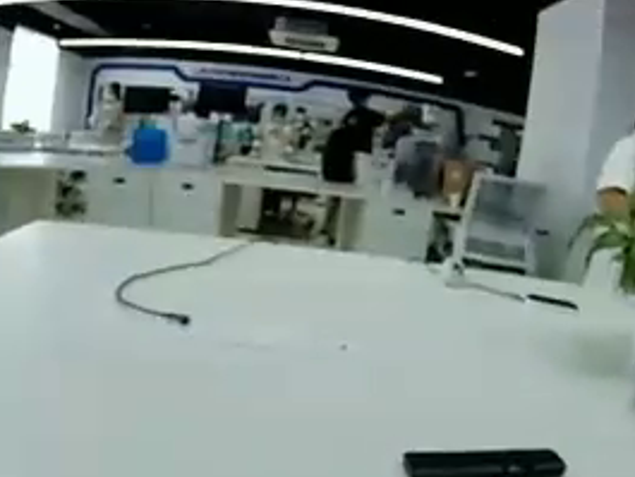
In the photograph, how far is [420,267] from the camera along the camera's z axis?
1138 millimetres

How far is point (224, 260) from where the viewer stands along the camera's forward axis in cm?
95.9

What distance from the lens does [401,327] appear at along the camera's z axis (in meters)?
0.722

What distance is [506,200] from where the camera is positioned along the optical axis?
271.2cm

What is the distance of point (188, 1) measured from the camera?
14.975 ft

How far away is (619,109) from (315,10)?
305.0cm

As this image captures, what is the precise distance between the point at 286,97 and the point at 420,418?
4.398 metres

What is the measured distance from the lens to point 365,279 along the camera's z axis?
3.145 ft

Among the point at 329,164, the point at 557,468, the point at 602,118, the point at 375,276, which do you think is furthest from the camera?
the point at 329,164

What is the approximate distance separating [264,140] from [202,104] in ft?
3.245

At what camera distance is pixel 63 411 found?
14.97 inches

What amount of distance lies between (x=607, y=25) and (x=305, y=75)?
9.485 ft

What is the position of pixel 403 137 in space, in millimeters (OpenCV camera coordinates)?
(617, -728, 3565)

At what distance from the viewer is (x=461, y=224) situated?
2692 millimetres

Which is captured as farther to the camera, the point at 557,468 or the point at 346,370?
the point at 346,370

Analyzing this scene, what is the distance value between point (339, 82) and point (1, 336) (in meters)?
4.581

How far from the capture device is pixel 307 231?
4.025 metres

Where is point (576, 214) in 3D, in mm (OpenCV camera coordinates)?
(1538, -168, 2744)

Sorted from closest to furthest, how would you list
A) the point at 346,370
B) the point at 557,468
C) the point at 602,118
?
the point at 557,468 → the point at 346,370 → the point at 602,118

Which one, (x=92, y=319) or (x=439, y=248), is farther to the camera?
(x=439, y=248)

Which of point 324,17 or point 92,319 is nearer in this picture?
point 92,319

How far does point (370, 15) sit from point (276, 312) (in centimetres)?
430.8

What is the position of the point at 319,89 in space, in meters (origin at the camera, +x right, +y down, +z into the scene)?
(0.023, -1.404, 4.645)
